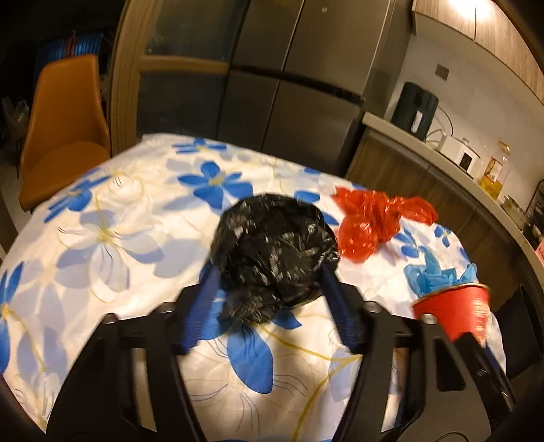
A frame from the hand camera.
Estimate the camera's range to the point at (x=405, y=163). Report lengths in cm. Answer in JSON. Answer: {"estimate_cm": 69.9}
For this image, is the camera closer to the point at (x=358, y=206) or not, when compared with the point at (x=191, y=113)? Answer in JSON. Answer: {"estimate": true}
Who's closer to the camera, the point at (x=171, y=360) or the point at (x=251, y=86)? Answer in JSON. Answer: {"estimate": "point at (x=171, y=360)"}
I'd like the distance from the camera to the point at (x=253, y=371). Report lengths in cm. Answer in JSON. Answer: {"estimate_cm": 10.3}
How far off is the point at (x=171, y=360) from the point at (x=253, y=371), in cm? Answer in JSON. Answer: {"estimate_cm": 8.0}
